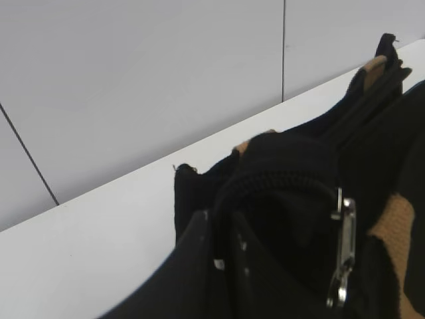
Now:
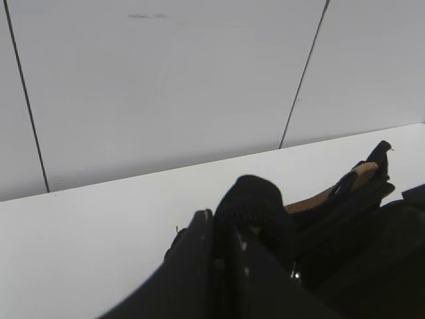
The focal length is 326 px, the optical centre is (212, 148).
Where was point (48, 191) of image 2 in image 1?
[56, 203]
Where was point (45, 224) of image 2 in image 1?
[59, 237]
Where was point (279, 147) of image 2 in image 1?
[282, 100]
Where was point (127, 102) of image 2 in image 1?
[108, 90]
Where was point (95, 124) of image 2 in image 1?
[83, 122]
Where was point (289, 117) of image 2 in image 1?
[282, 67]
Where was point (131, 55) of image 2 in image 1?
[96, 36]
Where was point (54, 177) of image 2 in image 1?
[60, 190]
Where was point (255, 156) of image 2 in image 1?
[259, 116]
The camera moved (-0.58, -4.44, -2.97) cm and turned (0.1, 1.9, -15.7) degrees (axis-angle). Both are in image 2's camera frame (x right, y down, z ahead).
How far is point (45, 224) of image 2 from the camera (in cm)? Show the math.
In image 1: (59, 237)
Lens distortion: small
Without the rotation = (59, 237) rotated by (-0.1, -1.9, 15.7) degrees = (27, 192)
Parallax in y = 192 - 224 = -32 px
Pixels from centre = 192 - 148 = 44 px
Depth = (focal length · move down - pixels from centre · move ahead) / parallax = (326 · (-4.44) - 44 · (-2.97)) / (-32) = (-1447.44 - (-130.68)) / (-32) = -1316.76 / (-32) = 41.1 cm
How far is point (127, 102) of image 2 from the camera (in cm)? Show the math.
In image 1: (108, 90)
Lens distortion: small
Without the rotation = (108, 90) rotated by (-0.1, -1.9, 15.7) degrees = (116, 62)
Parallax in y = 62 - 102 = -40 px
Pixels from centre = 62 - 148 = -86 px
Depth = (focal length · move down - pixels from centre · move ahead) / parallax = (326 · (-4.44) - (-86) · (-2.97)) / (-40) = (-1447.44 - 255.42) / (-40) = -1702.86 / (-40) = 42.6 cm
